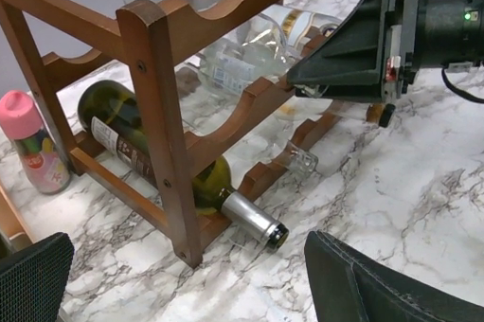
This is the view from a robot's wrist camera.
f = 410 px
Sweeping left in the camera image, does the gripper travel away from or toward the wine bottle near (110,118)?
toward
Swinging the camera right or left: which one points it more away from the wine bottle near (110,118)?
right
